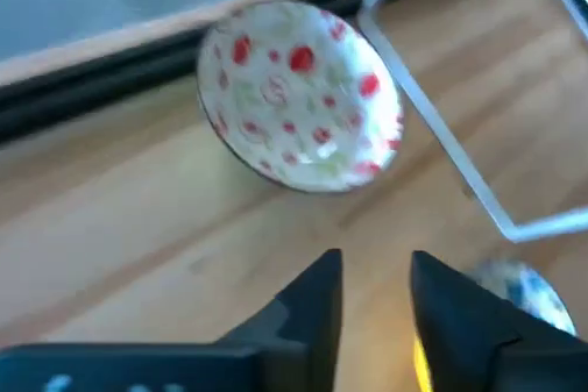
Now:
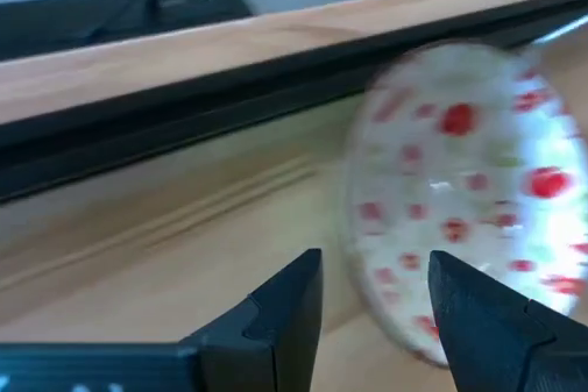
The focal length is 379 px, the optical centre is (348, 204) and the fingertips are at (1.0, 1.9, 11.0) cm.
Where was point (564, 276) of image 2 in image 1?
[388, 138]
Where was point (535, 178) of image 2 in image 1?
[361, 85]
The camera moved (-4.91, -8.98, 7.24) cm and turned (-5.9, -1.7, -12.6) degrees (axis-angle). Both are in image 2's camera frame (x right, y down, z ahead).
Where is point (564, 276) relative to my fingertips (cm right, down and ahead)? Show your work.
Same point in image 1: (388, 138)
Lens distortion: small
Corrected for the turn = (388, 138) rotated by (5.9, 1.7, 12.6) degrees = (419, 109)
Parallax in y = 109 - 276 = -167 px
Pixels from centre = 109 - 204 = -95 px
Depth = (focal length * move down - pixels from centre * move ahead) / parallax = (379 * (-8.98) - (-95) * 7.24) / (-167) = (-3403.42 - (-687.8)) / (-167) = -2715.62 / (-167) = 16.3 cm
Right of the camera = (x - centre x) * depth / focal length = (564 - 348) * 16.3 / 379 = 9.3 cm
Down from the camera = (y - centre y) * depth / focal length = (276 - 204) * 16.3 / 379 = 3.1 cm
Offset = (right, down, depth) - fingertips = (9.3, 3.1, 16.3) - (1.0, 1.9, 11.0) = (8.3, 1.2, 5.3) cm
Between the fingers? no
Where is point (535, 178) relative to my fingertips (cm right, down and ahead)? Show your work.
Same point in image 1: (361, 85)
Lens distortion: small
Corrected for the turn = (361, 85) rotated by (5.9, 1.7, 12.6) degrees = (404, 48)
Parallax in x = 404 - 535 = -131 px
Pixels from centre = 404 - 348 = 56 px
Depth = (focal length * move right - pixels from centre * move ahead) / parallax = (379 * (-4.91) - 56 * 7.24) / (-131) = (-1860.89 - 405.44) / (-131) = -2266.33 / (-131) = 17.3 cm
Right of the camera = (x - centre x) * depth / focal length = (535 - 348) * 17.3 / 379 = 8.5 cm
Down from the camera = (y - centre y) * depth / focal length = (178 - 204) * 17.3 / 379 = -1.2 cm
Offset = (right, down, depth) - fingertips = (8.5, -1.2, 17.3) - (1.0, 1.9, 11.0) = (7.5, -3.1, 6.3) cm
Between the fingers? no
